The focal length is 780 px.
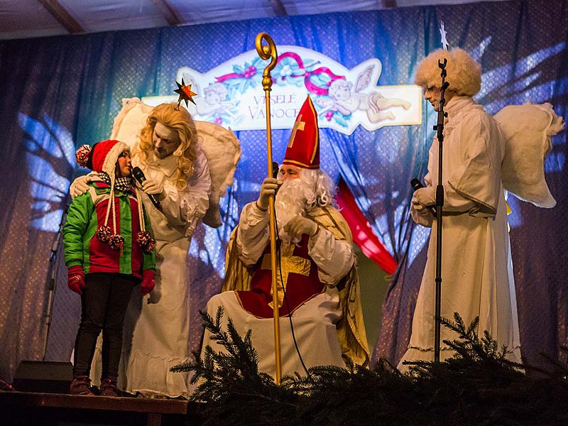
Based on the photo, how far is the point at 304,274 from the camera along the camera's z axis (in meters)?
4.09

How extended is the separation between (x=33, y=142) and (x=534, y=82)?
13.7 ft

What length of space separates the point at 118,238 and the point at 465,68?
1.90 metres

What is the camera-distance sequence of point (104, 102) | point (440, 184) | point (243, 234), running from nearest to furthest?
point (440, 184) → point (243, 234) → point (104, 102)

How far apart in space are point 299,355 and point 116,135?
5.92 feet

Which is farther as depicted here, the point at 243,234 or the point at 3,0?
the point at 3,0

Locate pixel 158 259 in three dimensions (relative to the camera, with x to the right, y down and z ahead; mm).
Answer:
(-665, 247, 4152)

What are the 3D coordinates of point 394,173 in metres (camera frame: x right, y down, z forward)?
(0.85, -0.30, 5.99)

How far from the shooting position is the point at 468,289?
11.7 feet

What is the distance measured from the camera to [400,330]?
5.67m

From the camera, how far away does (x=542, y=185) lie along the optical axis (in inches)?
152

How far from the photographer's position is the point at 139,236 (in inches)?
147

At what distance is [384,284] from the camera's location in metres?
7.36

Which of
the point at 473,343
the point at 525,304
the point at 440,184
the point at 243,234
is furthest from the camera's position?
the point at 525,304

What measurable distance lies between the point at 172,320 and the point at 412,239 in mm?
2375

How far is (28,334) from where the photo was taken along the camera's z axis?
630 centimetres

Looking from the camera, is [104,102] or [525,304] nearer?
[525,304]

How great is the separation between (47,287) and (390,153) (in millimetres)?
2958

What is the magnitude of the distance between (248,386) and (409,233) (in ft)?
13.7

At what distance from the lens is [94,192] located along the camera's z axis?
3798mm

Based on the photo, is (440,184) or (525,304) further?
(525,304)

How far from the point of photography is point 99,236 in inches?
143

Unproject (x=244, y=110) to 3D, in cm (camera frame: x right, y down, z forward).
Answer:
(-32, -84, 644)
